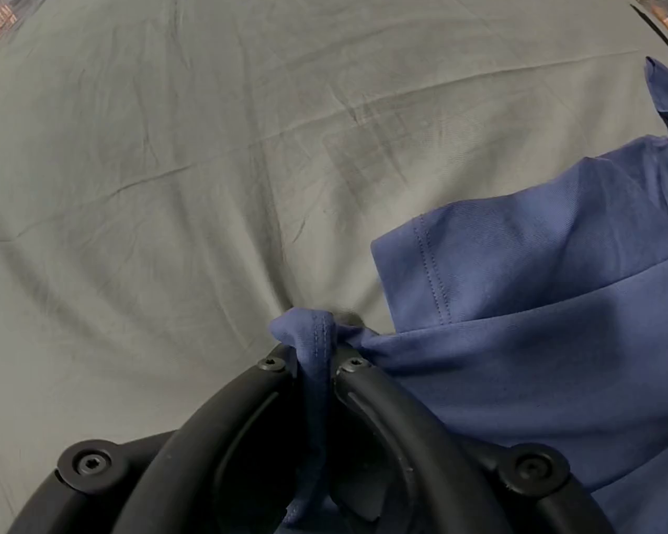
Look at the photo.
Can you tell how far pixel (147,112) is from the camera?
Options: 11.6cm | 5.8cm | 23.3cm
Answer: 11.6cm
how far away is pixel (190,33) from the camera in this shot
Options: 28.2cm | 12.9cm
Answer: 12.9cm
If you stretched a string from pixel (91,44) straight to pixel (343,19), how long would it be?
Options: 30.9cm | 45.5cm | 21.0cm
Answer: 21.0cm
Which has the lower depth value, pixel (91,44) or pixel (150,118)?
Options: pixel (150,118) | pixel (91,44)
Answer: pixel (150,118)
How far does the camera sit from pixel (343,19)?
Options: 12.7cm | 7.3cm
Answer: 12.7cm
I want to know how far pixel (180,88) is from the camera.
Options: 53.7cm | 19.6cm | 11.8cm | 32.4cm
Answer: 11.8cm
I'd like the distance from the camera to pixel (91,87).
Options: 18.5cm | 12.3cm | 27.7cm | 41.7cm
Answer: 12.3cm
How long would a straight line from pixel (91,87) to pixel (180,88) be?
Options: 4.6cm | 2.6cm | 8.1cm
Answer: 8.1cm
